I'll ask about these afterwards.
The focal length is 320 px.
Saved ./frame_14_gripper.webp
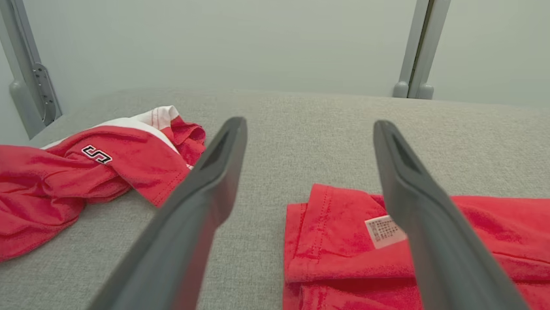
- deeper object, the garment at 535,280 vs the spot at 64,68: The spot at 64,68.
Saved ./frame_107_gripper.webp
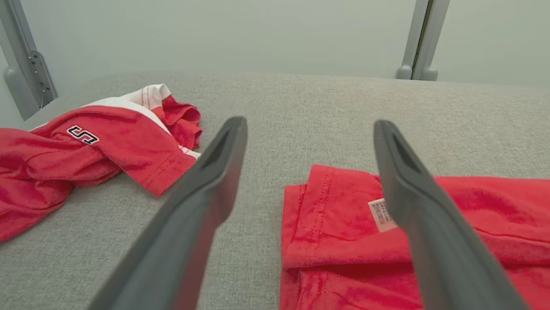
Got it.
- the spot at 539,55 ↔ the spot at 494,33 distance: 15.4 cm.
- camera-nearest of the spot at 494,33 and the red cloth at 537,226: The red cloth at 537,226.
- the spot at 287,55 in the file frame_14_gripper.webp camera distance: 81.5 cm.
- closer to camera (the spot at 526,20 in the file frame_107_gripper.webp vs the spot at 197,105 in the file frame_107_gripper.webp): The spot at 197,105 in the file frame_107_gripper.webp.
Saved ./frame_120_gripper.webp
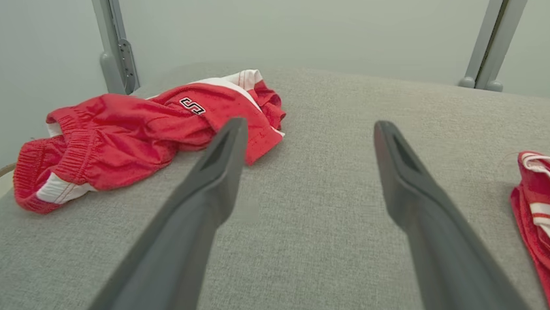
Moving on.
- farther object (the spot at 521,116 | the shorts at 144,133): The spot at 521,116.
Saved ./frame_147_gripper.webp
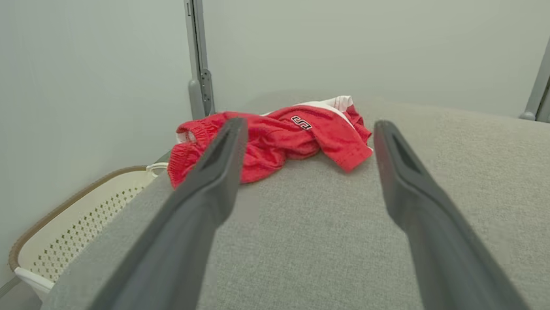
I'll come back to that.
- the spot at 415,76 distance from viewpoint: 84.6 cm.
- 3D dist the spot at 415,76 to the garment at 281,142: 65.7 cm.
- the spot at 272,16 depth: 89.9 cm.
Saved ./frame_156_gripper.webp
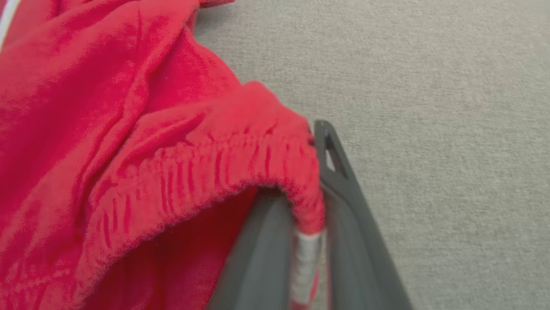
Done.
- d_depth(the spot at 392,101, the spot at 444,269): 4.4 cm.
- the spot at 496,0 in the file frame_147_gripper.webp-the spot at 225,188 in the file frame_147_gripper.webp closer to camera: The spot at 225,188 in the file frame_147_gripper.webp.
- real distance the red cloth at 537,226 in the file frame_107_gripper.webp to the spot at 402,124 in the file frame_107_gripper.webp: 16.5 cm.
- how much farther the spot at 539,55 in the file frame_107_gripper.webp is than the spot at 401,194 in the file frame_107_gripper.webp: 67.2 cm.
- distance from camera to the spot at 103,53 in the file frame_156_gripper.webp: 12.7 cm.
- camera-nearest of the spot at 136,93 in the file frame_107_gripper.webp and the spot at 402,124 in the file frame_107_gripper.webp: The spot at 136,93 in the file frame_107_gripper.webp.
